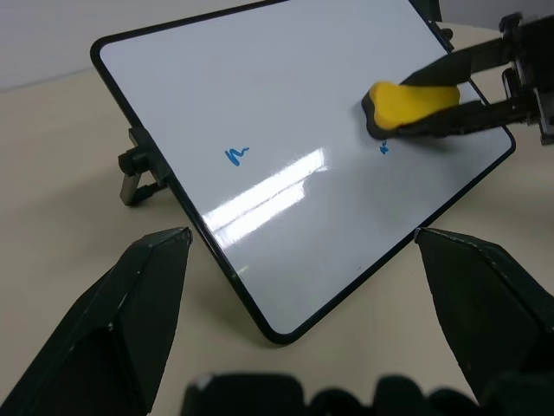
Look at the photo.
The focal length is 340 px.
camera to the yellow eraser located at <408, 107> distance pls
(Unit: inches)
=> 9 in
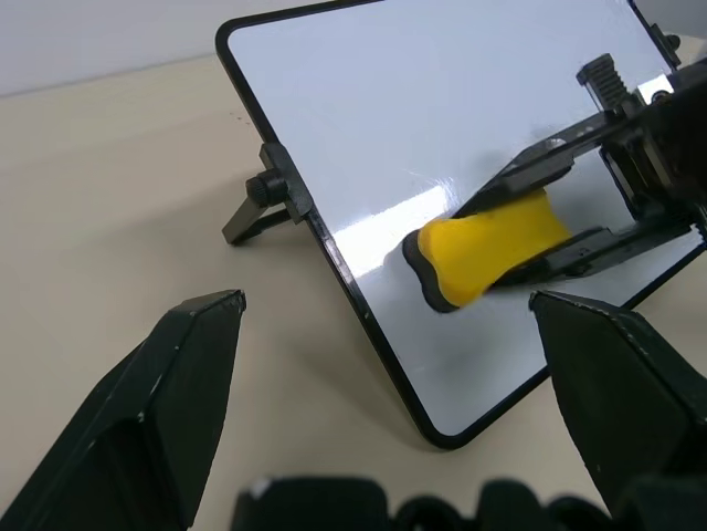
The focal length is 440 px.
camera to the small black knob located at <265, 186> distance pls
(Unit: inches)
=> 7 in
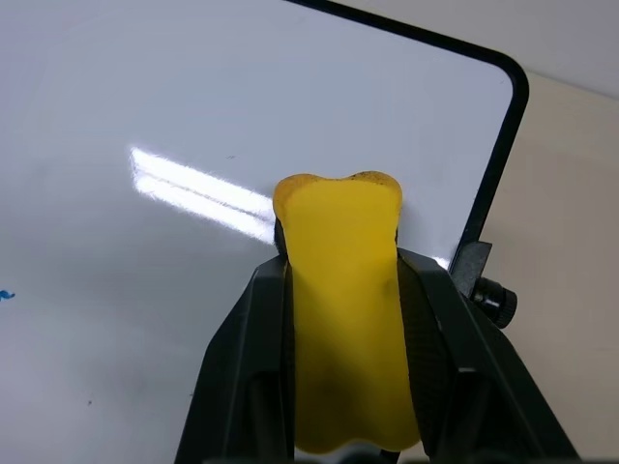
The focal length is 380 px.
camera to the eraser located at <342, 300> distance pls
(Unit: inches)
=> 4 in
